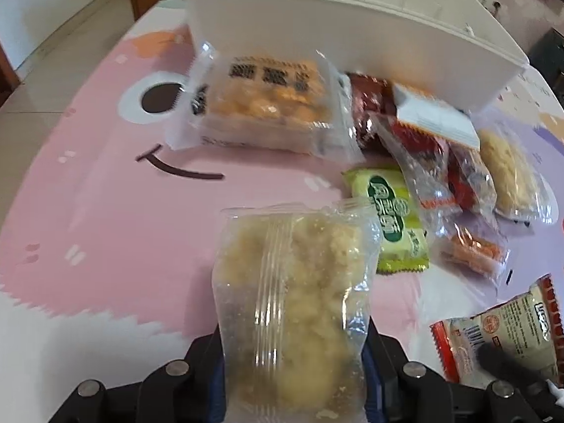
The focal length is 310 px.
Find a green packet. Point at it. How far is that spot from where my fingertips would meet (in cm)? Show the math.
Where the fingertips would meet: at (290, 314), depth ≈ 13.1 cm
Green packet: at (392, 216), depth ≈ 17.7 cm
Forward = object depth − fingertip depth = 17.7 − 13.1 = 4.6 cm
Right of the fingertips ≈ 6.1 cm
Down from the fingertips ≈ -4.6 cm
Distance = √(forward² + right² + down²) = √(4.6² + 6.1² + (-4.6)²) = 8.9 cm
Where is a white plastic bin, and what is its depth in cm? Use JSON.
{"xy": [343, 23], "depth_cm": 18.9}
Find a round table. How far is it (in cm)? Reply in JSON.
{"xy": [95, 207], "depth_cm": 18.1}
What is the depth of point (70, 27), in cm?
135.1
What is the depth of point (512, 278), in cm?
18.9
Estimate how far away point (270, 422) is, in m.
0.083
